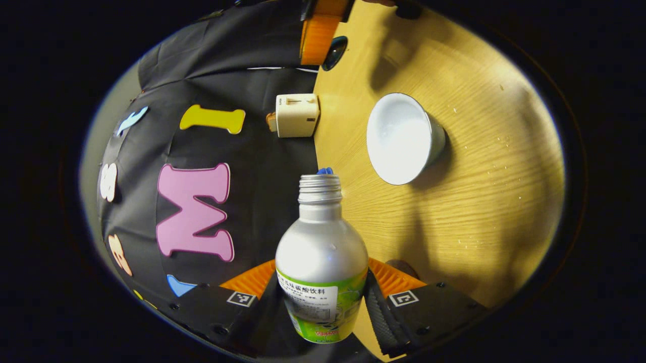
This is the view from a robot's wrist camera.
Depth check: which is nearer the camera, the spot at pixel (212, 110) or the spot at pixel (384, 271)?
the spot at pixel (384, 271)
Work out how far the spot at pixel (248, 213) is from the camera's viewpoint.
16.4 inches
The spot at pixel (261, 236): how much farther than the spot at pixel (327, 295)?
13.2 inches
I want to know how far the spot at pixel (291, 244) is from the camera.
3.4 inches
